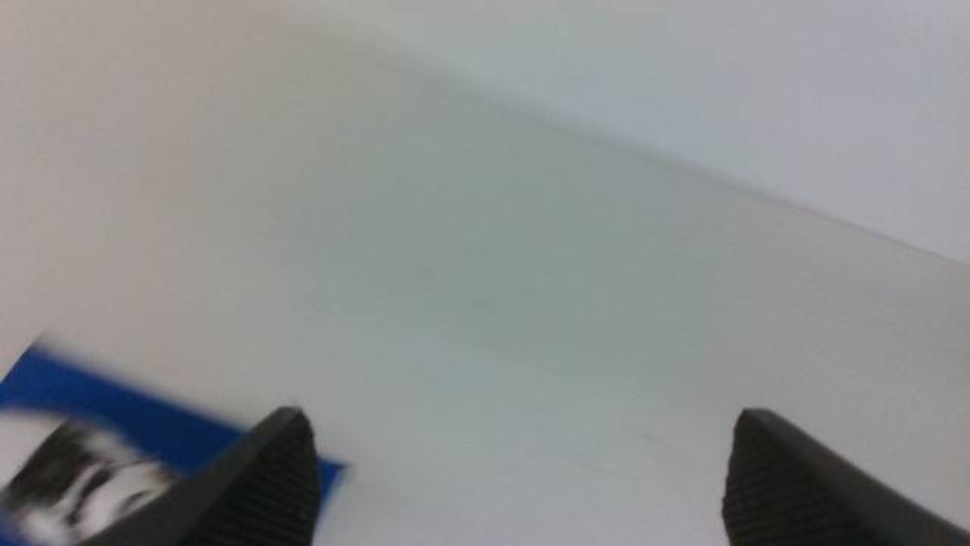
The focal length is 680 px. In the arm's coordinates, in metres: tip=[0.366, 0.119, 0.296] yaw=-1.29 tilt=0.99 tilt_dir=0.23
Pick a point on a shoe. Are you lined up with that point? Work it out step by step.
Shoe: at (76, 478)
Spot straight below the gripper: below the image
Offset right in the image ≈ -0.185 m
Offset up in the image ≈ 0.072 m
Image right, in the arm's axes = (cos(yaw), sin(yaw)) = (cos(-1.29), sin(-1.29)) = (0.277, -0.961)
Image up, in the arm's axes = (-sin(yaw), cos(yaw)) = (0.961, 0.277)
Move = offset right * image right + offset up * image up = -0.185 * (0.277, -0.961) + 0.072 * (0.961, 0.277) = (0.018, 0.198) m
New position = tip + move = (0.366, 0.119) + (0.018, 0.198) = (0.384, 0.317) m
Distance to move = sqrt(0.018^2 + 0.198^2) = 0.199 m
Lined up (within 0.02 m)? 0.199 >= 0.02, so no
